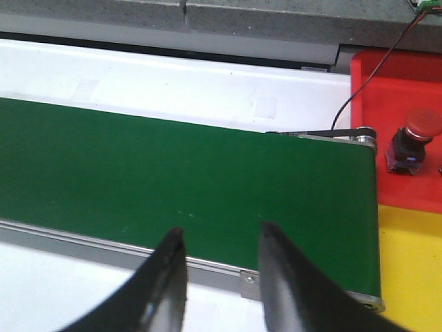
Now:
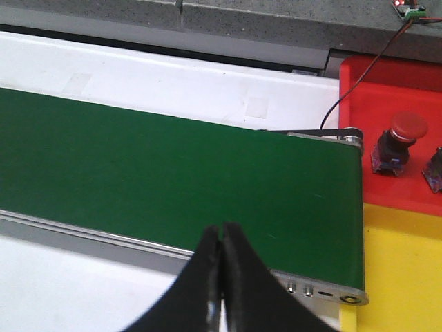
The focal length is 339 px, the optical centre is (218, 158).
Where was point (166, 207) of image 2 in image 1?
[175, 215]
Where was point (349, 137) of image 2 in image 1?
[362, 138]
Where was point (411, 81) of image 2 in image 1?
[425, 74]
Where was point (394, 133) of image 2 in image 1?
[409, 131]
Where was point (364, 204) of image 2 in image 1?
[379, 205]
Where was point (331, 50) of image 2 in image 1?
[340, 45]
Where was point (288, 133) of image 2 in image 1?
[298, 135]
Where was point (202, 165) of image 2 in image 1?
[210, 171]
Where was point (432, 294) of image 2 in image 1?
out of view
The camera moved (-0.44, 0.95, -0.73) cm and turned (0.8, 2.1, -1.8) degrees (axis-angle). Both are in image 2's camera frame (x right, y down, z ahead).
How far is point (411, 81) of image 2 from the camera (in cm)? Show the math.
Match in image 1: (425, 74)
Lens distortion: small
Without the rotation = (425, 74) rotated by (-0.8, -2.1, 1.8) degrees = (410, 87)
Disparity in y = 87 - 81 = 6 px, too small to triangulate
Depth ≈ 50.2 cm
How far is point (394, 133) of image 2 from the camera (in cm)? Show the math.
Match in image 1: (409, 131)
Lens distortion: small
Without the rotation = (409, 131) rotated by (-0.8, -2.1, 1.8) degrees = (393, 142)
Disparity in y = 142 - 133 = 9 px, too small to triangulate
Depth ≈ 37.0 cm
